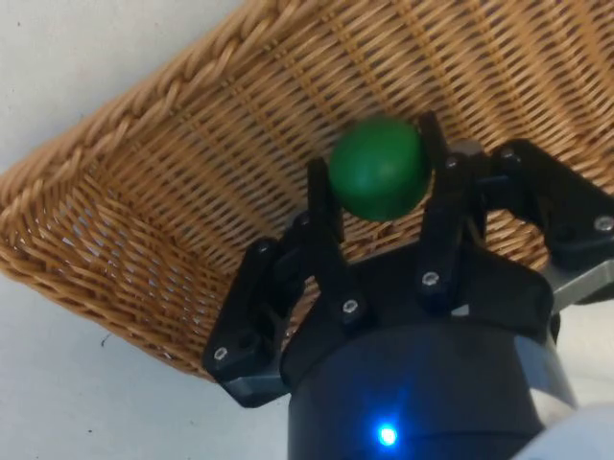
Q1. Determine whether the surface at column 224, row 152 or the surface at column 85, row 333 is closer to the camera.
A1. surface at column 224, row 152

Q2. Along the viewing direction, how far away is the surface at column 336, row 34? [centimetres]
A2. 24

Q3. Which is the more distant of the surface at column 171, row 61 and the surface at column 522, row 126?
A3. surface at column 522, row 126

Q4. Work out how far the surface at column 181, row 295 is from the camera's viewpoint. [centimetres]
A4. 32

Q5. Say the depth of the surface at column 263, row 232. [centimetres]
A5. 31

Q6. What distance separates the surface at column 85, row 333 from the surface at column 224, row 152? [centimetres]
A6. 19

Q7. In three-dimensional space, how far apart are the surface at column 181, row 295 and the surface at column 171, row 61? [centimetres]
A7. 15

